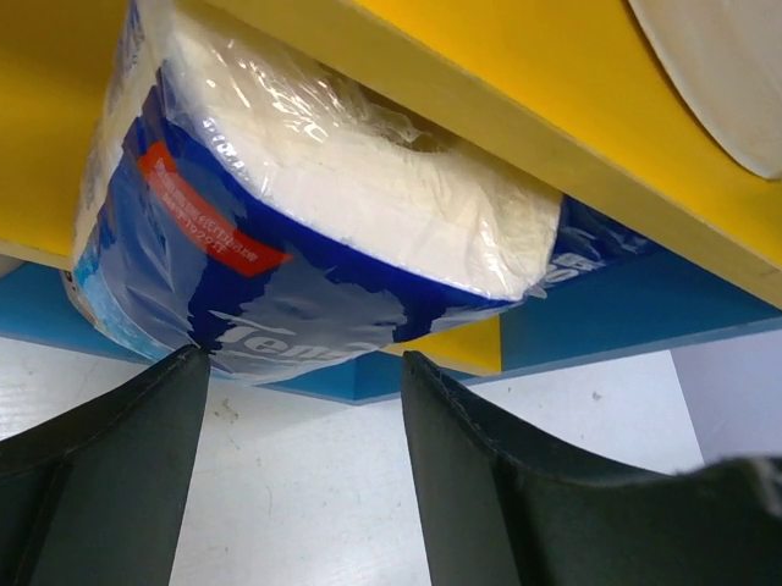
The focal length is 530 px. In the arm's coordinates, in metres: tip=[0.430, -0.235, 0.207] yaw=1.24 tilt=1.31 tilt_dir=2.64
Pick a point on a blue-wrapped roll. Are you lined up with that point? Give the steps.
Blue-wrapped roll: at (293, 244)
Spot straight below the gripper: (301, 359)
Error right in the image ≈ -0.034 m
Error up in the image ≈ 0.002 m
Image right, in the arm's axes = (cos(yaw), sin(yaw)) = (cos(1.24), sin(1.24)) = (0.325, 0.946)
Image up, in the arm's axes = (-sin(yaw), cos(yaw)) = (-0.946, 0.325)
Move = error right * image right + error up * image up = -0.034 * (0.325, 0.946) + 0.002 * (-0.946, 0.325) = (-0.013, -0.032) m
Goal = tip + move = (0.430, -0.235) + (-0.013, -0.032) = (0.417, -0.267) m
Distance to move = sqrt((-0.013)^2 + (-0.032)^2) = 0.035 m
Lined up (within 0.02 m)? 0.035 >= 0.02, so no
